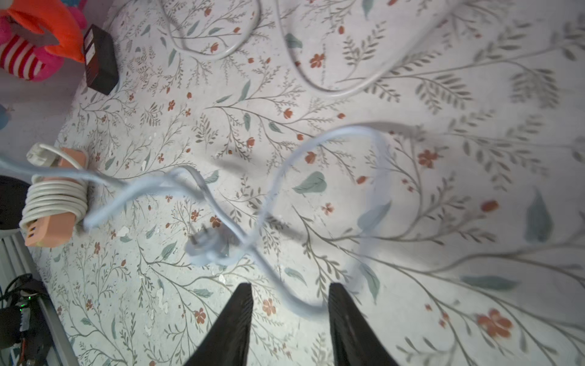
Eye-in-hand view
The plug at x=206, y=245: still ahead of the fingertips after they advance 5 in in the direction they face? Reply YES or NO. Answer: NO
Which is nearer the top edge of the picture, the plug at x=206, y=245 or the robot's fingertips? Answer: The plug at x=206, y=245 is nearer the top of the picture than the robot's fingertips.
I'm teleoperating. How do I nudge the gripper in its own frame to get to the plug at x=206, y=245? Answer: Using the gripper's own axes, the move from the fingertips to the plug at x=206, y=245 is 3.6 in to the left, 2.8 in down and 4.1 in forward.
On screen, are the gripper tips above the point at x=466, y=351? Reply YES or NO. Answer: YES.
